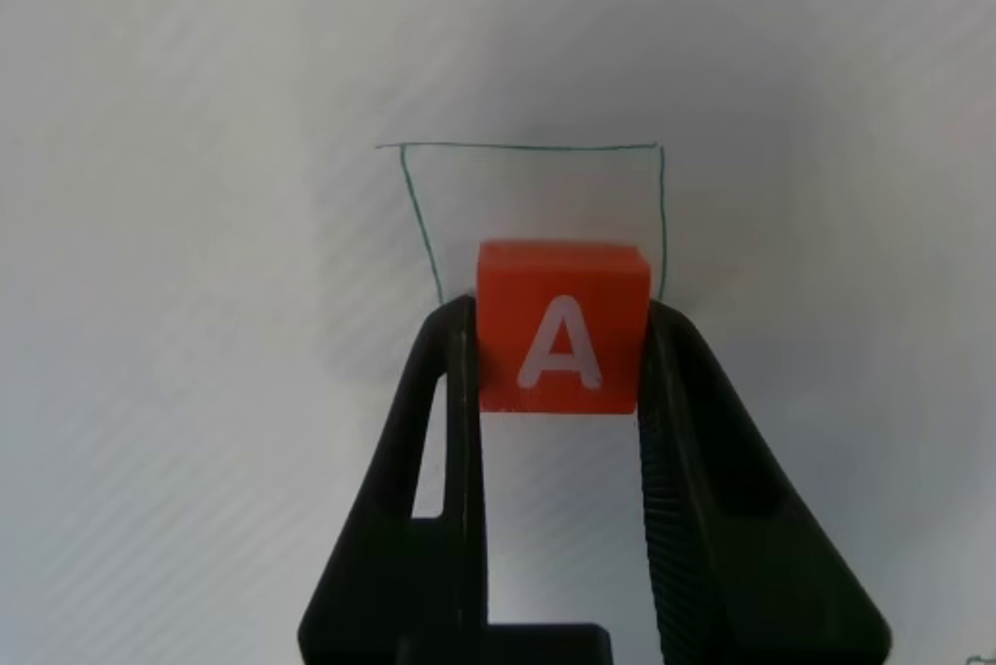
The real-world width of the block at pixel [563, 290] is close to 2.9 centimeters.
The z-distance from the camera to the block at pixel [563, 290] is 10.7 centimeters.
